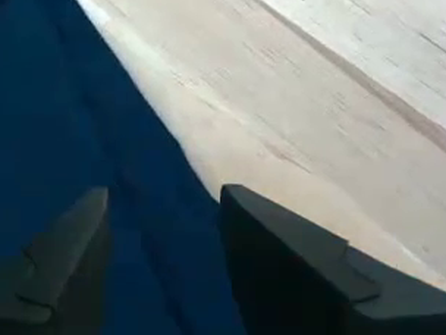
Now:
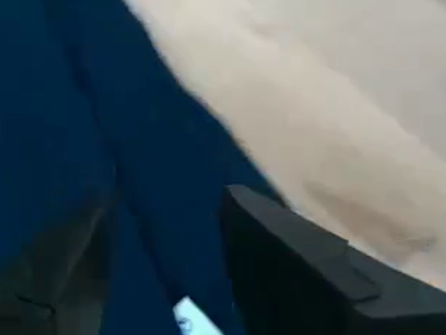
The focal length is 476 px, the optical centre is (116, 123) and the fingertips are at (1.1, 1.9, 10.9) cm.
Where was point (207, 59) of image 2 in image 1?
[232, 171]
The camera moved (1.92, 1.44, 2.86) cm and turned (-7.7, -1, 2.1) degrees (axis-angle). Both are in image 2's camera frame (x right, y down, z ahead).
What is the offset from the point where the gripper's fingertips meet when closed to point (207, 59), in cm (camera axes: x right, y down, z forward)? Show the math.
In image 1: (232, 171)
Lens distortion: small
Corrected for the turn = (232, 171) rotated by (7.7, 1, -2.1) degrees = (241, 103)
Parallax in y = 103 − 59 = 44 px
Pixels from centre = 103 − 123 = -20 px
Depth = (focal length × move down − pixels from centre × move ahead) ÷ parallax = (476 × 1.44 − (-20) × 2.86) ÷ 44 = (685.44 − (-57.2)) ÷ 44 = 742.64 ÷ 44 = 16.9 cm
Right of the camera = (x − centre x) × depth ÷ focal length = (207 − 116) × 16.9 ÷ 476 = 3.2 cm
Down from the camera = (y − centre y) × depth ÷ focal length = (59 − 123) × 16.9 ÷ 476 = -2.3 cm
From the fingertips = (right, down, depth) − fingertips = (3.2, -2.3, 16.9) − (1.1, 1.9, 10.9) = (2.1, -4.2, 6.0) cm
Between the fingers? no
